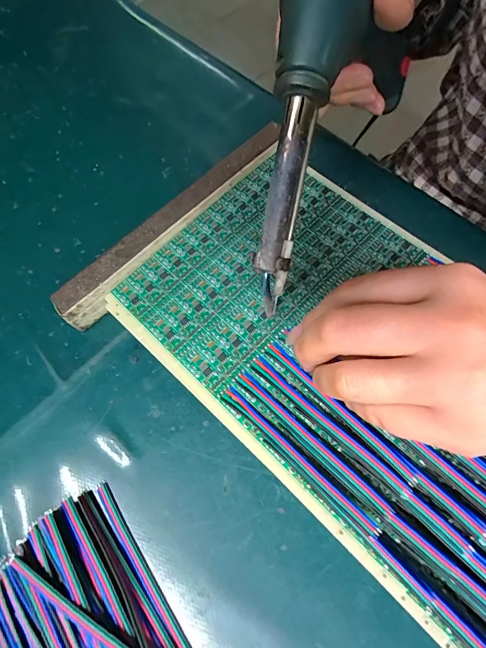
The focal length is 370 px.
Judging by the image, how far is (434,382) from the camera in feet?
0.433

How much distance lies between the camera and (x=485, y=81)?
0.211 metres

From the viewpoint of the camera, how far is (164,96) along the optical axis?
326 mm

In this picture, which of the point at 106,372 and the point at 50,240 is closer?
the point at 106,372

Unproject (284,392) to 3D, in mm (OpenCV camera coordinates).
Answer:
(23, 38, 202)

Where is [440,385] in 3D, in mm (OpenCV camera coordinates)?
(70, 22, 131)

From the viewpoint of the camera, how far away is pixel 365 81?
0.213 meters

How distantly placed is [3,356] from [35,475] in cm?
8.1

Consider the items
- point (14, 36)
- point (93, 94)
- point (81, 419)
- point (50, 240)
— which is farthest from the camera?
point (14, 36)

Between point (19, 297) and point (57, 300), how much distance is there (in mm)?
55

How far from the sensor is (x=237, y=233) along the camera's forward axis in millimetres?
241

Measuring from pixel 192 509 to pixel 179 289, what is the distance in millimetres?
125

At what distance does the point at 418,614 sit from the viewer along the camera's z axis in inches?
6.75

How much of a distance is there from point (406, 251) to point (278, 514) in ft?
0.566

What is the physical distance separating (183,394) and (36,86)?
1.088 ft

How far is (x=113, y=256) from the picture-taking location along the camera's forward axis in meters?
0.227

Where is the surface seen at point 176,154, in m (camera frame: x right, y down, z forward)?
(-0.054, -0.139, 0.297)

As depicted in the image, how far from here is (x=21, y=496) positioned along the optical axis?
0.659 ft

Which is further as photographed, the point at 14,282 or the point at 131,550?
the point at 14,282

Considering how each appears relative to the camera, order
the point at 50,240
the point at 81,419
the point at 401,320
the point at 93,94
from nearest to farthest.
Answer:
the point at 401,320
the point at 81,419
the point at 50,240
the point at 93,94

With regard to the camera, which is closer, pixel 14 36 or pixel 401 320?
pixel 401 320

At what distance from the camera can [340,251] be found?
234mm

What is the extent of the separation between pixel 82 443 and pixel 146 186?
0.633 feet
